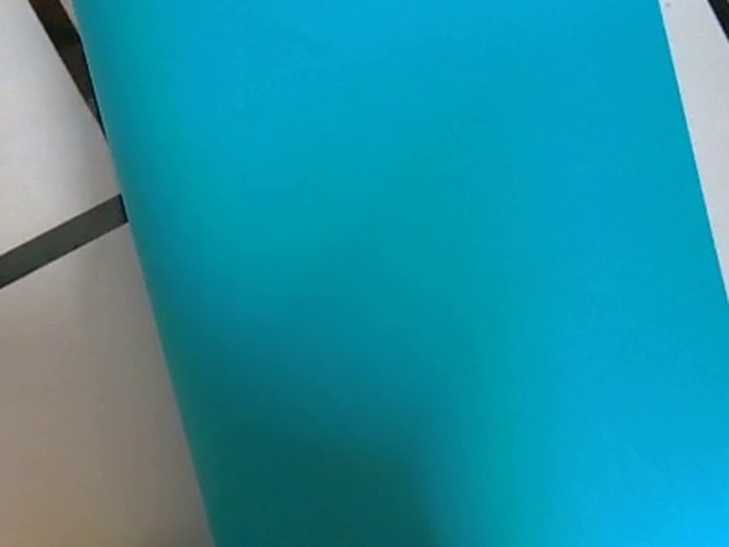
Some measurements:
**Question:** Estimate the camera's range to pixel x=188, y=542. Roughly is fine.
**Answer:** 10 centimetres.

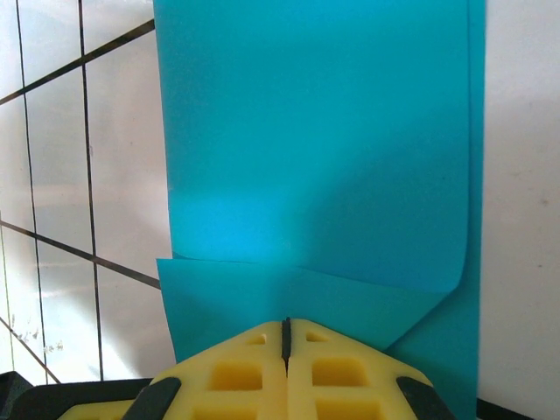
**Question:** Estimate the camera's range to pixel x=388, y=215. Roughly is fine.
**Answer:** 7 centimetres.

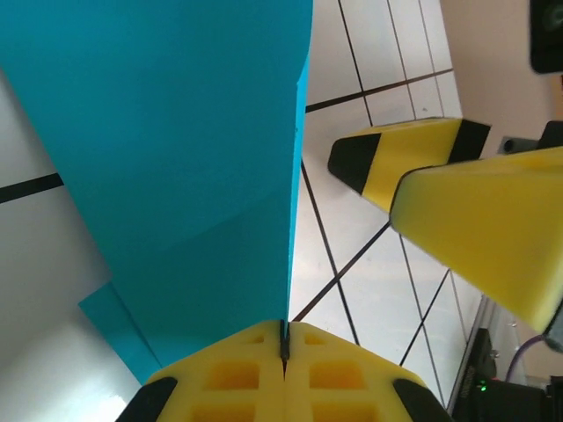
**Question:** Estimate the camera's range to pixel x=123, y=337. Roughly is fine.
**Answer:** 11 centimetres.

